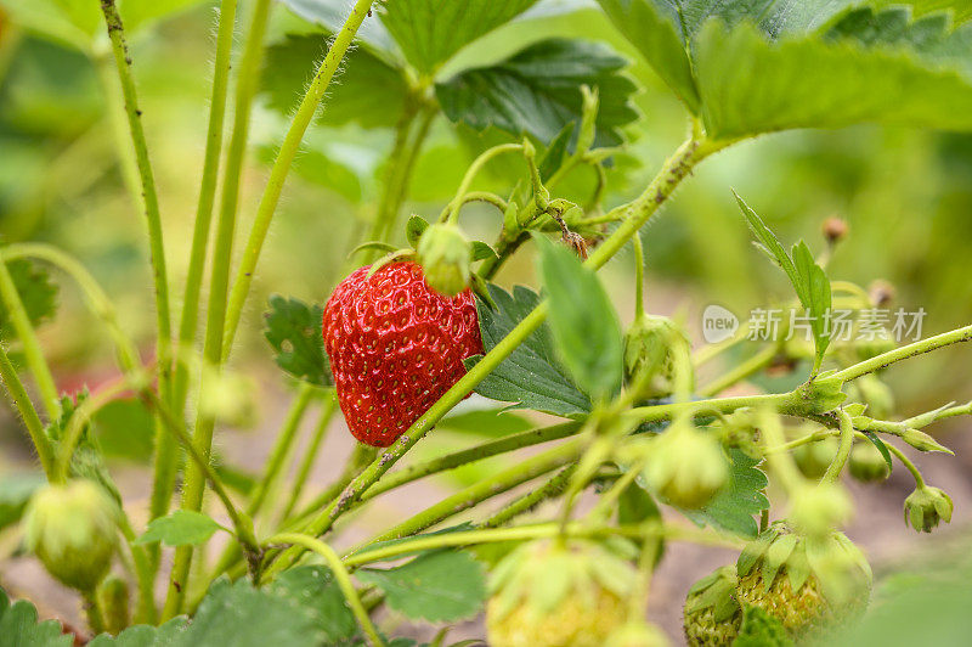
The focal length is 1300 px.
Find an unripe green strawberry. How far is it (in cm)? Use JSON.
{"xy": [803, 579], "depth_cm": 23.8}
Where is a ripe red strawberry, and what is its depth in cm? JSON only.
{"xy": [396, 347], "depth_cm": 26.4}
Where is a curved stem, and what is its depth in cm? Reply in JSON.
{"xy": [514, 336], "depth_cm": 23.4}
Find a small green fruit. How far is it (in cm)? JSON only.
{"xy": [73, 532], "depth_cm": 21.5}
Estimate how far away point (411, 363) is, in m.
0.264
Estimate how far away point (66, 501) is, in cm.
21.6
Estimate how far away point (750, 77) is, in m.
0.217
